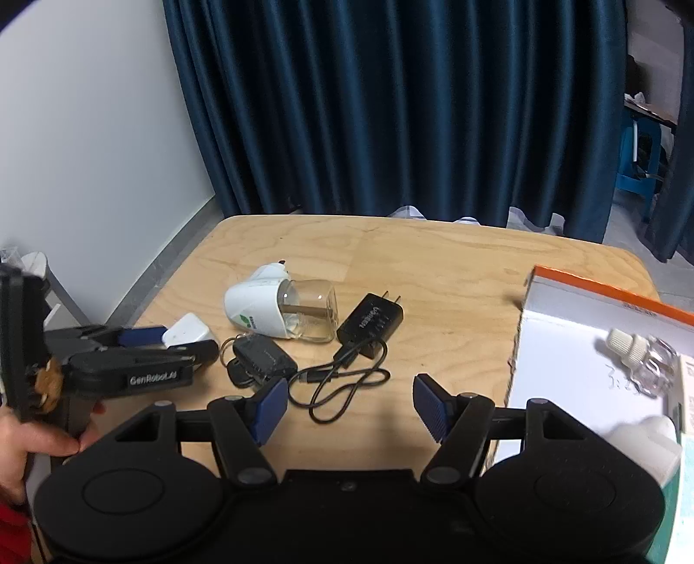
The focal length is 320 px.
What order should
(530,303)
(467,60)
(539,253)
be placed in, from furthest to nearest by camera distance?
(467,60) → (539,253) → (530,303)

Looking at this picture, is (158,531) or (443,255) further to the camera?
(443,255)

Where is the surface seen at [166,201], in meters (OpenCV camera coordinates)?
(-0.685, -0.384, 1.032)

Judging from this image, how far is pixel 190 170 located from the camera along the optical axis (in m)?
1.106

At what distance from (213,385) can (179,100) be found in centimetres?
122.1

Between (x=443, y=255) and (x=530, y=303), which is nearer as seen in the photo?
(x=530, y=303)

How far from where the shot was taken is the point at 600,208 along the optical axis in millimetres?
734

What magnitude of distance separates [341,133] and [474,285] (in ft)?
2.507

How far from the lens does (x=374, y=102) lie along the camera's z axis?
2.559ft

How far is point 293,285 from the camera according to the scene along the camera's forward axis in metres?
0.253

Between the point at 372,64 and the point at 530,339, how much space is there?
2.709 ft

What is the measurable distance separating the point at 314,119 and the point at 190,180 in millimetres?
601

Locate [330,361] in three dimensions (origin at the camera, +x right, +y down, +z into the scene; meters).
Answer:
(-0.015, 0.045, 0.255)

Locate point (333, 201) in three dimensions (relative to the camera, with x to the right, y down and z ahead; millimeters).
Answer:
(-53, -346, 1057)

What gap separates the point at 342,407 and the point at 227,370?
0.344 ft

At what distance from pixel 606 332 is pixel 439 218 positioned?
81.3cm

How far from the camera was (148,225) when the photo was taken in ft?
3.184

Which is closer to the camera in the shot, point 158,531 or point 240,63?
point 158,531

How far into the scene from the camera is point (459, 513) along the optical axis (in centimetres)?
4.5

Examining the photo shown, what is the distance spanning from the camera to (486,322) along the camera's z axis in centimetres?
26.1

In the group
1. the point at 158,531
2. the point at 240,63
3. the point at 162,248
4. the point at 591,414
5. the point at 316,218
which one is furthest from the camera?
the point at 162,248

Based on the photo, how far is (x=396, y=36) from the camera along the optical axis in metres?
0.638

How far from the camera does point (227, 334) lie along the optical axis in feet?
0.957
